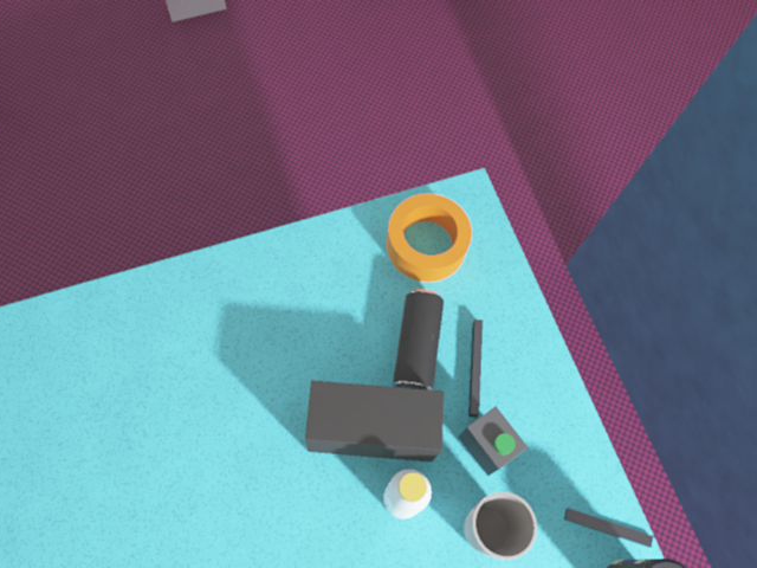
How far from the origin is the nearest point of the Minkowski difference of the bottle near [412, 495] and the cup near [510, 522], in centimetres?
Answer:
5
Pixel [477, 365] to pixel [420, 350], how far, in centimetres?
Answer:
9
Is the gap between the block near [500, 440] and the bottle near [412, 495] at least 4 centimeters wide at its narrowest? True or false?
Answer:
True.
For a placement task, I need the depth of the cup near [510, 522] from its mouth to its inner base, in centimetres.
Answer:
10
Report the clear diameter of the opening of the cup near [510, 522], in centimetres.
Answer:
7
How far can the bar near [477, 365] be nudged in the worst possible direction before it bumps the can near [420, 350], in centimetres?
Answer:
4
